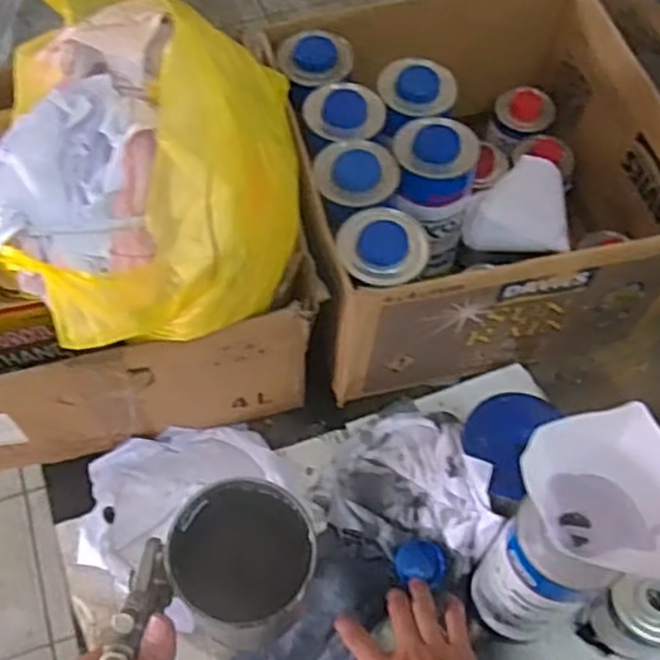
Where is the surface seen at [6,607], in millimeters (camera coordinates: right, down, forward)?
(-621, 533, 1393)

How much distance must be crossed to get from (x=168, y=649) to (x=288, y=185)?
399 mm

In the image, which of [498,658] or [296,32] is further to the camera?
[296,32]

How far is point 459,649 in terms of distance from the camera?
1.992 feet

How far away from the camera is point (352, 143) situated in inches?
28.45

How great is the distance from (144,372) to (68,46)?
0.277 m

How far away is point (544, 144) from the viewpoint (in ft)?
2.944

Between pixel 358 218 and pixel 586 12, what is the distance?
0.402 metres

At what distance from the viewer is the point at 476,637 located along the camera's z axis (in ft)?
2.315

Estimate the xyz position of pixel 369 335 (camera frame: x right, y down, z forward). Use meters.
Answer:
(0.036, 0.006, 0.705)

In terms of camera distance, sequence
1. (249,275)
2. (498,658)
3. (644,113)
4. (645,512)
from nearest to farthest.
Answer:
1. (645,512)
2. (249,275)
3. (498,658)
4. (644,113)

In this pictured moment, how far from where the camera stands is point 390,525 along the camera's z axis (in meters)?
0.737

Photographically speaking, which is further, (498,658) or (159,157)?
(498,658)

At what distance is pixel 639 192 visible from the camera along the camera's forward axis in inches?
32.95

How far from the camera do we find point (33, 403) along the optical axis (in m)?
0.653

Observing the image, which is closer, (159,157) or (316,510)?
(159,157)

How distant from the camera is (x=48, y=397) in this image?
0.648 m

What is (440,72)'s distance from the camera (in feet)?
2.607

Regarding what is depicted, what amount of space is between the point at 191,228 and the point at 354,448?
0.333 meters

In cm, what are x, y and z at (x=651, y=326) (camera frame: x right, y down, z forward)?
(36.1, -0.3, 87.5)

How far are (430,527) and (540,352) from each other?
24.7cm

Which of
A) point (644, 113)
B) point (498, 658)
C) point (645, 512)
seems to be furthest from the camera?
point (644, 113)

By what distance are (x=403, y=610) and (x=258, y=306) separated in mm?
287
